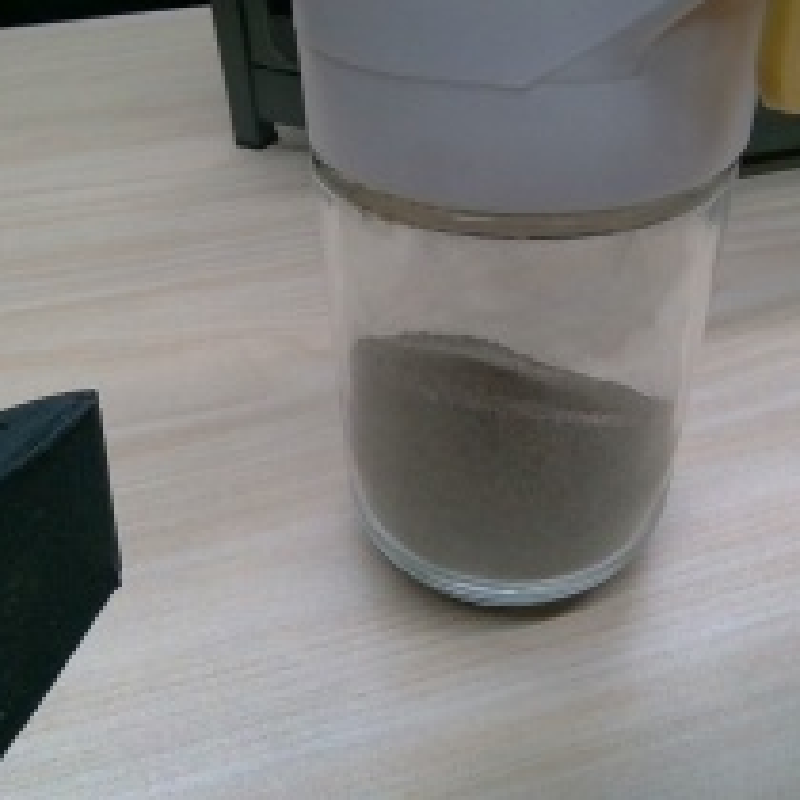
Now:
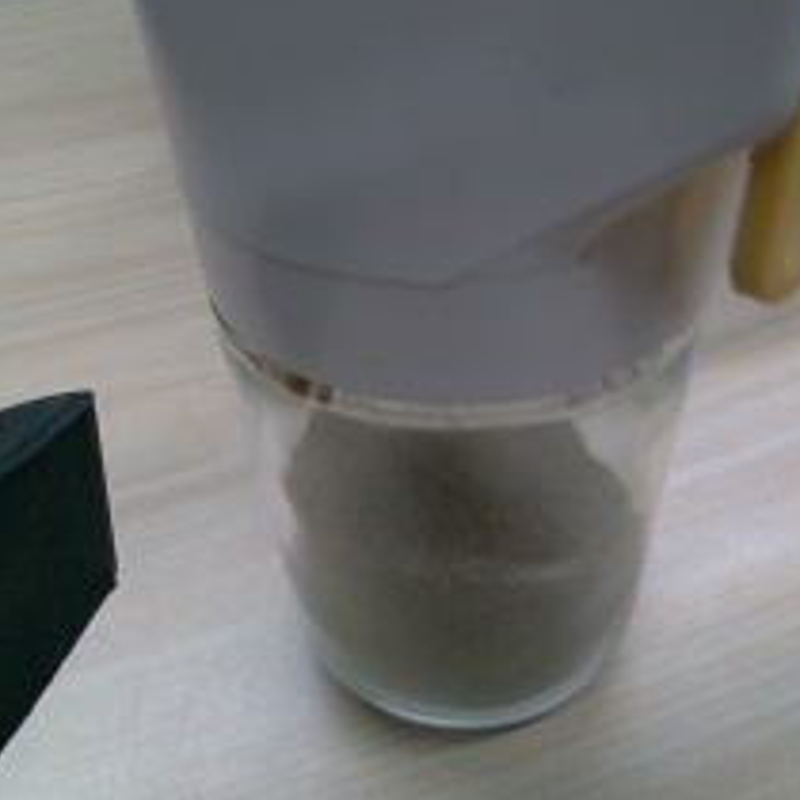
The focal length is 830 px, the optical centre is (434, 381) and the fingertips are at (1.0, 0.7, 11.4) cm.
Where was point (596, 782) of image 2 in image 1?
[626, 663]
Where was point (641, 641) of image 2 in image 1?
[668, 551]
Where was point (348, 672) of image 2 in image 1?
[399, 546]
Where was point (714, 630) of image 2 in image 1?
[739, 545]
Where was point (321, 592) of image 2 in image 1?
[382, 444]
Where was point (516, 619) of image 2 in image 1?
[562, 465]
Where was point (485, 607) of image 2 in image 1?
[536, 449]
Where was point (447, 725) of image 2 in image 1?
[489, 603]
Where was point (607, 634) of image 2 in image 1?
[642, 515]
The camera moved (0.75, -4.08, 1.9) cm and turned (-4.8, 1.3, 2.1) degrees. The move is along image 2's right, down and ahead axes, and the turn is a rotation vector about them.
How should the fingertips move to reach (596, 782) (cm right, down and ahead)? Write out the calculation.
Same point in image 1: (626, 663)
Lens distortion: small
Without the rotation = (626, 663) rotated by (4.8, -1.3, -2.1) degrees = (611, 580)
Parallax in y = 580 - 782 = -202 px
Pixels from centre = 580 - 381 = 199 px
Depth = (focal length × move down - pixels from centre × move ahead) / parallax = (830 × (-4.08) - 199 × 1.9) / (-202) = (-3386.4 - 378.1) / (-202) = -3764.5 / (-202) = 18.6 cm
Right of the camera = (x - centre x) × depth / focal length = (596 - 434) × 18.6 / 830 = 3.6 cm
Down from the camera = (y - centre y) × depth / focal length = (782 - 381) × 18.6 / 830 = 9.0 cm
From the fingertips = (right, down, depth) - fingertips = (3.6, 9.0, 18.6) - (1.0, 0.7, 11.4) = (2.6, 8.3, 7.2) cm
Is that point where the fingertips would close? no
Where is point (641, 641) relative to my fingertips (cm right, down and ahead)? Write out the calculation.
Same point in image 1: (668, 551)
Lens distortion: small
Without the rotation = (668, 551) rotated by (4.8, -1.3, -2.1) degrees = (650, 471)
Parallax in y = 471 - 641 = -170 px
Pixels from centre = 471 - 381 = 90 px
Depth = (focal length × move down - pixels from centre × move ahead) / parallax = (830 × (-4.08) - 90 × 1.9) / (-170) = (-3386.4 - 171) / (-170) = -3557.4 / (-170) = 20.9 cm
Right of the camera = (x - centre x) × depth / focal length = (641 - 434) × 20.9 / 830 = 5.2 cm
Down from the camera = (y - centre y) × depth / focal length = (641 - 381) × 20.9 / 830 = 6.5 cm
From the fingertips = (right, down, depth) - fingertips = (5.2, 6.5, 20.9) - (1.0, 0.7, 11.4) = (4.2, 5.8, 9.5) cm
Is that point where the fingertips would close? no
